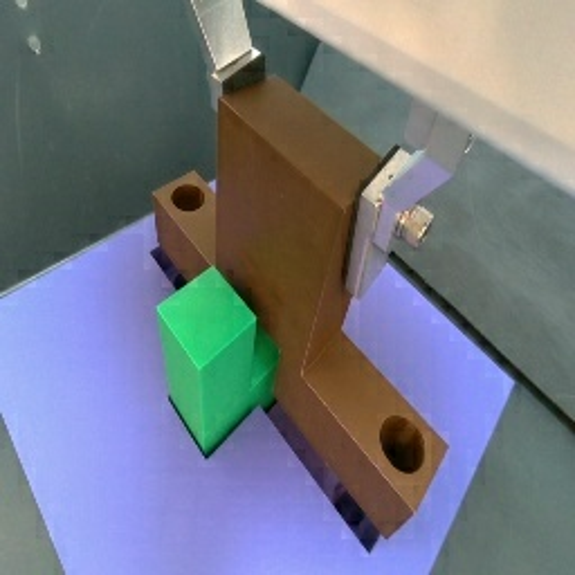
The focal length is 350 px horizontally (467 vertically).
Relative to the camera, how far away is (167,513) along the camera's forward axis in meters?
0.153

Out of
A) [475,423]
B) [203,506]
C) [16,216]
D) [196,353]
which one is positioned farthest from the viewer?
[16,216]

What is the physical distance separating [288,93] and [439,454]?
0.412 ft

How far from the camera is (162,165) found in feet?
1.066

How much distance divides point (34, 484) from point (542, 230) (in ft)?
1.198

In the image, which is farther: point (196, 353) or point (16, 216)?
point (16, 216)

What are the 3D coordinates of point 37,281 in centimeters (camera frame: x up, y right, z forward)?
(0.2, -14.5, 20.6)

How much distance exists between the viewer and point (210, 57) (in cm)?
12.7

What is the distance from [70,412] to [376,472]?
0.144 metres

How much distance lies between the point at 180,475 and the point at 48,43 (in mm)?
233

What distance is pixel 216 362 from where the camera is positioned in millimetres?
137

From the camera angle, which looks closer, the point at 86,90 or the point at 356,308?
the point at 356,308

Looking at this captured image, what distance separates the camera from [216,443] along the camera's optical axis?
174 mm

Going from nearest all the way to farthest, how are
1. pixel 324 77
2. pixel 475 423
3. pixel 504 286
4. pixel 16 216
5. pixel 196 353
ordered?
pixel 196 353, pixel 475 423, pixel 16 216, pixel 504 286, pixel 324 77

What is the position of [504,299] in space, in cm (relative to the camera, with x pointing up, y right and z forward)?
(-0.8, 19.0, 29.6)

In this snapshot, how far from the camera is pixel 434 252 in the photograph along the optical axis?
0.325m

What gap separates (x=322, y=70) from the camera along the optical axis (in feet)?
1.278

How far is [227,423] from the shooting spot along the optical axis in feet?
0.565

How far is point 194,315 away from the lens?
143mm

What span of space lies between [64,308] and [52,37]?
0.480 ft

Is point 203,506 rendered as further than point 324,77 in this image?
No

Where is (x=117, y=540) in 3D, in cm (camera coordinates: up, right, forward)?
(-7.9, -6.8, 14.5)

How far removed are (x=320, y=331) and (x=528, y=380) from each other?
24.9cm
